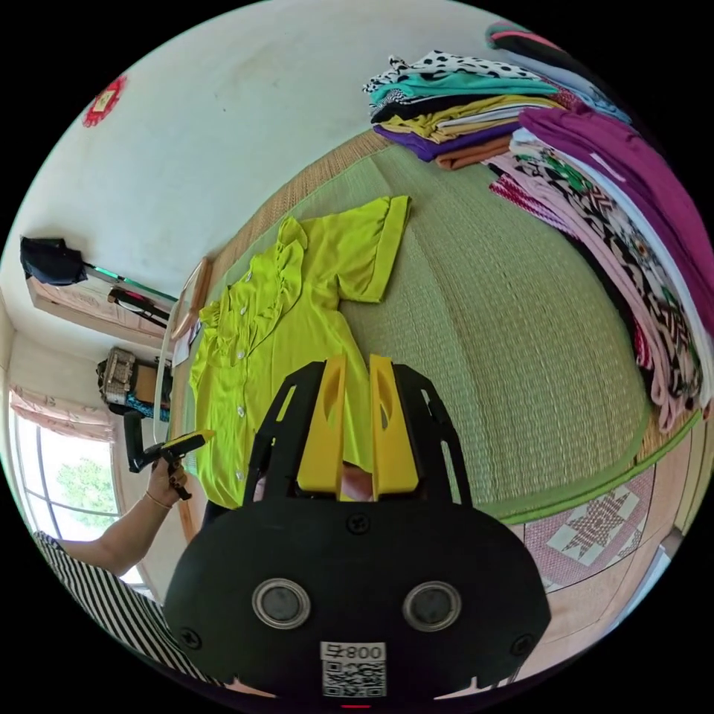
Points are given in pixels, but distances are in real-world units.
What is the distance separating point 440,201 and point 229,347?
0.600 metres

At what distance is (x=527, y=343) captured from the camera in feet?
0.575

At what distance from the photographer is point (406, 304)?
0.264 metres

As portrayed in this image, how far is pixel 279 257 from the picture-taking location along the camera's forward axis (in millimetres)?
427

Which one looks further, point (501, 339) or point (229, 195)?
point (229, 195)

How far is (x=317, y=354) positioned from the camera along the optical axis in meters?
0.326

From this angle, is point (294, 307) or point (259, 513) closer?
point (259, 513)

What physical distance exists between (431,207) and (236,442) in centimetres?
59.7

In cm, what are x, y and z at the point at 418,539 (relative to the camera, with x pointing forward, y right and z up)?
(4.0, 1.5, -4.5)

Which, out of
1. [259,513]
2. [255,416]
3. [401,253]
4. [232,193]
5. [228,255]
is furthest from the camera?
[228,255]

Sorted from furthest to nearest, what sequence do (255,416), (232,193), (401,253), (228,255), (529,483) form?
1. (228,255)
2. (232,193)
3. (255,416)
4. (401,253)
5. (529,483)

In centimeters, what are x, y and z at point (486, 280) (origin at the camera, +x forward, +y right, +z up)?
(21.1, 15.1, 9.7)

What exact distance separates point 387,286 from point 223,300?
610 mm

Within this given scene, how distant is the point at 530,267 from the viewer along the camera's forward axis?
0.182 m

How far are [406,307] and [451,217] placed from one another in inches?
6.46

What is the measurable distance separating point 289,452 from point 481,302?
9.49 inches

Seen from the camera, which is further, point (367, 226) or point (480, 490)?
point (367, 226)

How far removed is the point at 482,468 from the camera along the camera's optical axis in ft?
0.555

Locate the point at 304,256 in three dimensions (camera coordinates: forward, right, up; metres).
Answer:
(0.398, -0.117, 0.223)

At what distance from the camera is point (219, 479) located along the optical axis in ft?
1.305

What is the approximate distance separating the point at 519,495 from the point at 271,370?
1.398 feet

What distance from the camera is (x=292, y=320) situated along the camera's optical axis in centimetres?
38.3

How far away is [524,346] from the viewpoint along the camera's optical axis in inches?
6.95
